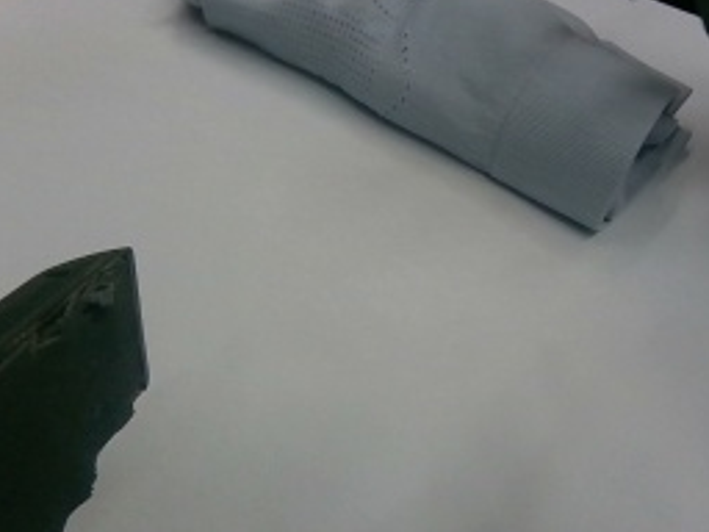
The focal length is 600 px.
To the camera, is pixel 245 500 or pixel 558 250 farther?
pixel 558 250

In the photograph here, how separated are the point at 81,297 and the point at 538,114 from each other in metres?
0.220

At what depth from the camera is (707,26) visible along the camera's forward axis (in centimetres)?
20.2

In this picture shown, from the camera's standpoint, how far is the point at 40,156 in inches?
9.55

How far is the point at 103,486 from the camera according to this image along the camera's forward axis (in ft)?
0.504

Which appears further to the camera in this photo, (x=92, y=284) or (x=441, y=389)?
(x=441, y=389)

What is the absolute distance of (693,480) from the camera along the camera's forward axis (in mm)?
175

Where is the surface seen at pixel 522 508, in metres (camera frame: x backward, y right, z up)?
(-0.162, 0.046, -0.066)

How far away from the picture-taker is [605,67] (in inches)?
10.09

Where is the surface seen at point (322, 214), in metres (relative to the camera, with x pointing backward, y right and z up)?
(-0.240, -0.012, 0.020)

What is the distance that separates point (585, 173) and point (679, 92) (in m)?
0.058

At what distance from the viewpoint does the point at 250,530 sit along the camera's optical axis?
15.0 cm

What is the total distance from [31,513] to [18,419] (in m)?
0.012

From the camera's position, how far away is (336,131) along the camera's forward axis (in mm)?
285

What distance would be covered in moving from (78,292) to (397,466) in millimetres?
113

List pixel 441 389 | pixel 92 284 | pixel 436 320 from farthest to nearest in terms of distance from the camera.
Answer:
1. pixel 436 320
2. pixel 441 389
3. pixel 92 284

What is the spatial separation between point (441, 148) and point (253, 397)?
0.156 meters

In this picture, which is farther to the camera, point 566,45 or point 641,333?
point 566,45

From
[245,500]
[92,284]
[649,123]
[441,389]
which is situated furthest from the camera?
[649,123]

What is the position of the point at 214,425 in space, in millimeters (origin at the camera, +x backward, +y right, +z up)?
(-169, -38, -44)

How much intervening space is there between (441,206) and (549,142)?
0.053m

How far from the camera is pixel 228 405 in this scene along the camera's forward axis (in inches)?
6.86

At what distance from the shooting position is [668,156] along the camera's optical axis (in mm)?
309
